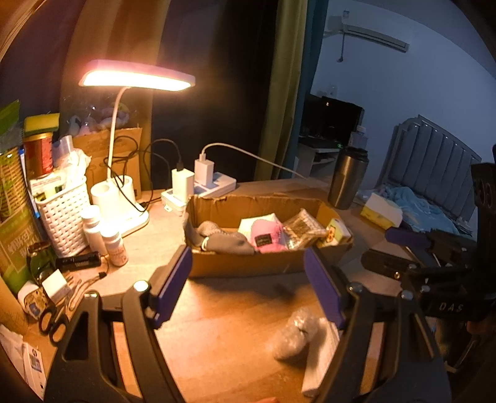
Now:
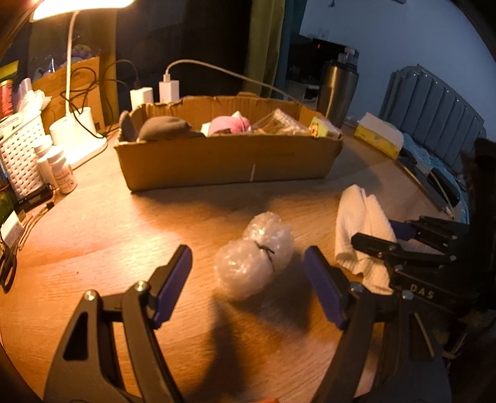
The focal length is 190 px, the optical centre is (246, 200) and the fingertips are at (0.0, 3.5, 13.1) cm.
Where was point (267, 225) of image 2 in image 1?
[305, 317]
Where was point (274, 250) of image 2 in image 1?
[309, 332]
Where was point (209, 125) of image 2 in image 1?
[250, 225]
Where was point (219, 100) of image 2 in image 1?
[257, 199]
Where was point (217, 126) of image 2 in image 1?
[259, 229]
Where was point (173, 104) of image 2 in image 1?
[218, 199]
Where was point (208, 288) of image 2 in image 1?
[261, 352]
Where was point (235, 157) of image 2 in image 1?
[277, 262]
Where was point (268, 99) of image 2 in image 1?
[295, 198]
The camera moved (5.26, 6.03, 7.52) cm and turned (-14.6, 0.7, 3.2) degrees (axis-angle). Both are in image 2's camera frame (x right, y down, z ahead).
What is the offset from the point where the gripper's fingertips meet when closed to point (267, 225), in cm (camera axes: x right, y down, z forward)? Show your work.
Same point in image 1: (305, 317)
Lens distortion: too large to triangulate
Estimated depth ≈ 12.9 cm
Right of the camera = (x - centre x) × depth / focal length = (267 - 246) × 12.9 / 190 = 1.4 cm
Down from the camera = (y - centre y) × depth / focal length = (225 - 200) × 12.9 / 190 = 1.7 cm
From the fingertips = (right, down, depth) - fingertips = (1.4, 1.7, 12.9) - (0.0, 3.5, 13.1) = (1.4, -1.8, -0.2) cm
Is that point where the fingertips would close? maybe
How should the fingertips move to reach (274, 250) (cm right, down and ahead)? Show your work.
Same point in image 1: (309, 332)
Lens distortion: too large to triangulate
Estimated depth ≈ 12.0 cm
Right of the camera = (x - centre x) × depth / focal length = (274 - 246) × 12.0 / 190 = 1.8 cm
Down from the camera = (y - centre y) × depth / focal length = (250 - 200) × 12.0 / 190 = 3.2 cm
From the fingertips = (right, down, depth) - fingertips = (1.8, 3.2, 12.0) - (0.0, 3.5, 13.1) = (1.8, -0.3, -1.1) cm
Is that point where the fingertips would close? yes
